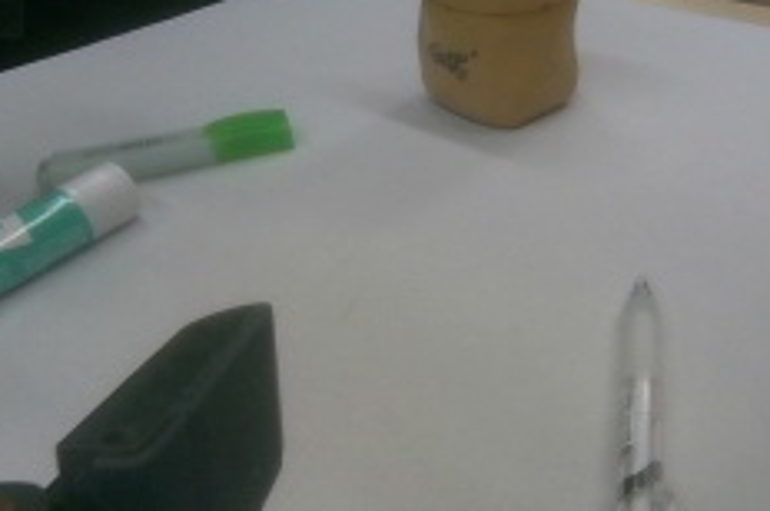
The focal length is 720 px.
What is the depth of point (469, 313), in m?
0.26
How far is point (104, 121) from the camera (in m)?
0.41
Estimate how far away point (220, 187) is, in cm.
34.3
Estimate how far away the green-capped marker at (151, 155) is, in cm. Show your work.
Actual span: about 12.4 cm
Endpoints: (36, 181), (289, 126)
Apparent span = sqrt((289 - 36)^2 + (181 - 126)^2) = 259 px
Distance = focal length * actual span / apparent span = 720 * 12.4 / 259 = 34.5 cm
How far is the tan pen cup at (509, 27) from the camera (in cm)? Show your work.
Actual span: about 7.6 cm
Endpoints: (419, 24), (571, 30)
Apparent span = sqrt((571 - 419)^2 + (30 - 24)^2) = 152 px
Distance = focal length * actual span / apparent span = 720 * 7.6 / 152 = 36.0 cm
